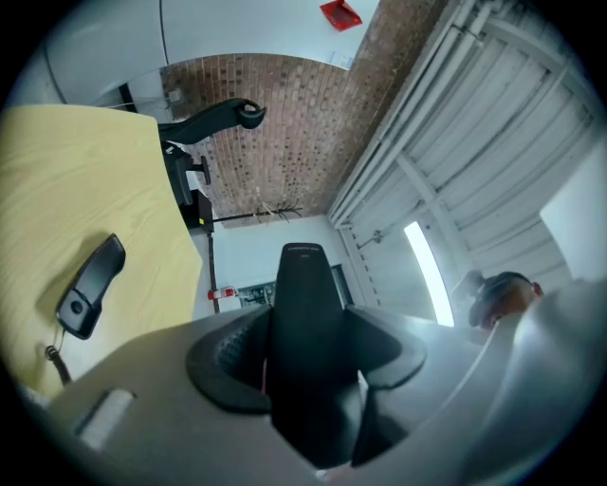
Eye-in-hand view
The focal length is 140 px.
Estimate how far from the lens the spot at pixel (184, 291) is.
0.377 m from the camera.
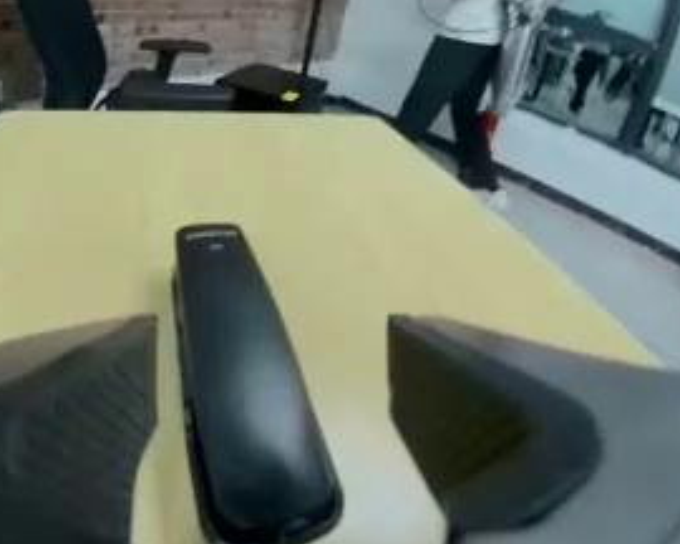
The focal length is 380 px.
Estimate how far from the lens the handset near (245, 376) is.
0.166 m from the camera.
